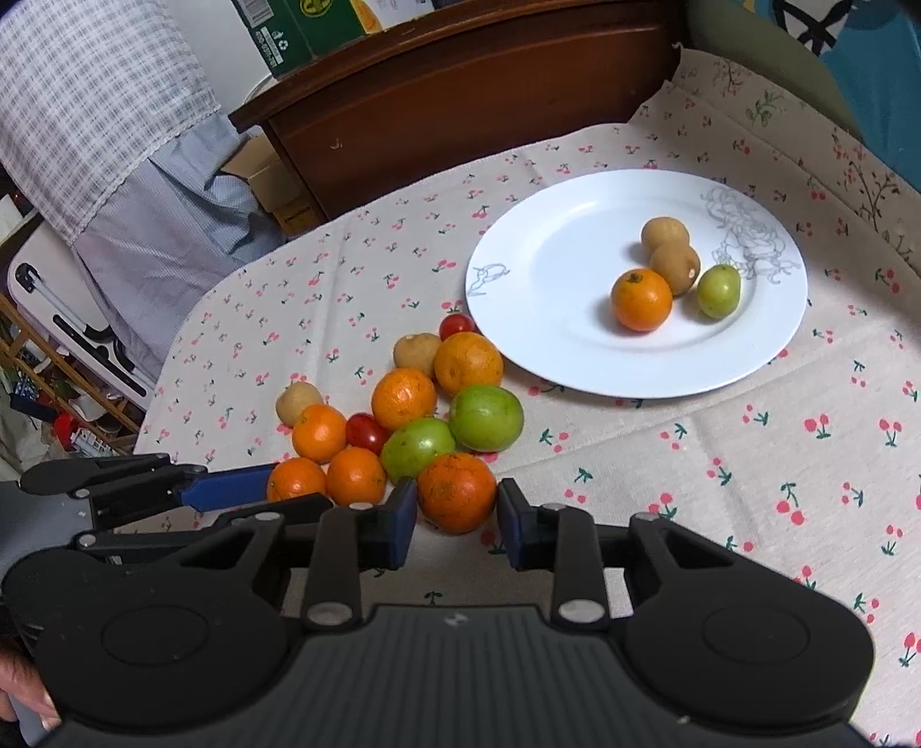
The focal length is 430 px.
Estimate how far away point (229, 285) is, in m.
0.42
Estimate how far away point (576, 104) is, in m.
0.35
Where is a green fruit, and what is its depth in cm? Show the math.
Position in the image: (417, 446)
Opposite edges: (382, 467), (449, 430)
Size in the image = sqrt((449 - 382)**2 + (467 - 430)**2) = 77 px
Real size ~ 3.5 cm
Depth = focal length * real size / size in the image = 430 * 3.5 / 77 = 19.5 cm
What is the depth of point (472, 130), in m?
0.38
